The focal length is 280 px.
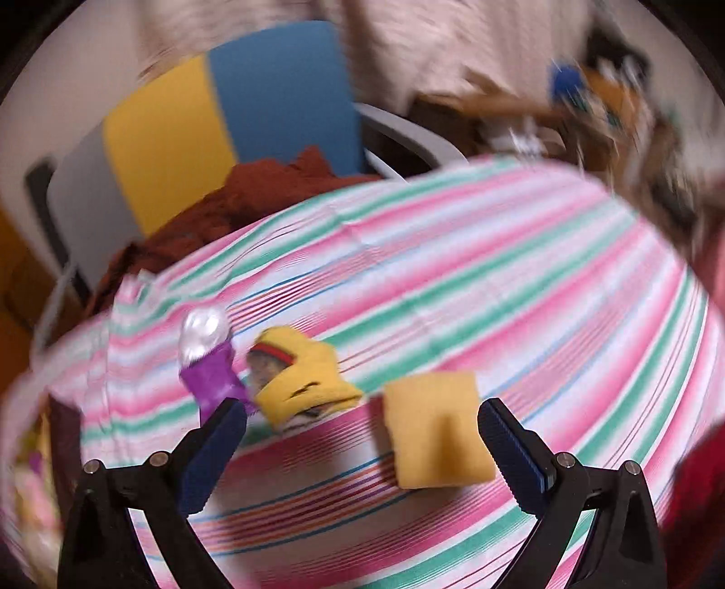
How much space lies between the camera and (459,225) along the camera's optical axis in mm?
278

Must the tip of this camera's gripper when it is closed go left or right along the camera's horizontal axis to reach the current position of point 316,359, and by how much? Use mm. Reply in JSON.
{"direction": "left", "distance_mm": 29}

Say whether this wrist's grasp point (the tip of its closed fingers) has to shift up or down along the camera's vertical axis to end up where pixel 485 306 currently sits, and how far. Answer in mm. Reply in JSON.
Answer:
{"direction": "up", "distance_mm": 46}

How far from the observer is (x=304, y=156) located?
0.556 meters

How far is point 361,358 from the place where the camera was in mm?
211

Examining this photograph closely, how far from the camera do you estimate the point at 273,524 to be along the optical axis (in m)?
0.143

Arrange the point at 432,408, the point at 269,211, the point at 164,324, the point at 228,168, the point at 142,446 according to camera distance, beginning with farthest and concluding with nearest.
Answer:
the point at 228,168, the point at 269,211, the point at 164,324, the point at 142,446, the point at 432,408

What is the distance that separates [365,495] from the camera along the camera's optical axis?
0.151 metres

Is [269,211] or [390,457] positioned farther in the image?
[269,211]

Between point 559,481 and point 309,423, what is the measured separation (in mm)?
165

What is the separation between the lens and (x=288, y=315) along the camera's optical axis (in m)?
0.242

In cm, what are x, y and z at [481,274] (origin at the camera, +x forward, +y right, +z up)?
(23.8, 11.0, 3.9)

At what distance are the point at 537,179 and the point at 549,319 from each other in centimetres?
26.6

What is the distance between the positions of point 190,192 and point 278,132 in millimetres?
311

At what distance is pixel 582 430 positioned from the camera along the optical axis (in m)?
0.143

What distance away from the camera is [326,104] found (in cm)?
61.9

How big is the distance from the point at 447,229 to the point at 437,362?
6.00 inches

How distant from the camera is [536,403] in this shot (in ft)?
0.544

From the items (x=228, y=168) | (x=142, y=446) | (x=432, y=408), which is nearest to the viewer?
(x=432, y=408)

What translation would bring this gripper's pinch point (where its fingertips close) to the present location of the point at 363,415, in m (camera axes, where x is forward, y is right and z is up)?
(0.056, 0.000, -0.031)

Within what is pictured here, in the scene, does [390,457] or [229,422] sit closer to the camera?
[229,422]

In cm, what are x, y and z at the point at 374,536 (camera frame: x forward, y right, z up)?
(13.4, 0.8, -13.5)

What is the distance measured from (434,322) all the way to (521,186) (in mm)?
267

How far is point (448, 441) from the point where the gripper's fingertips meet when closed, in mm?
55

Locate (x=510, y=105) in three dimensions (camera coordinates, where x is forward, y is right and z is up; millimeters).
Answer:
(552, 438, 622)

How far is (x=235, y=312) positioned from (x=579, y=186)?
20.70 inches

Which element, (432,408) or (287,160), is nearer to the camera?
(432,408)
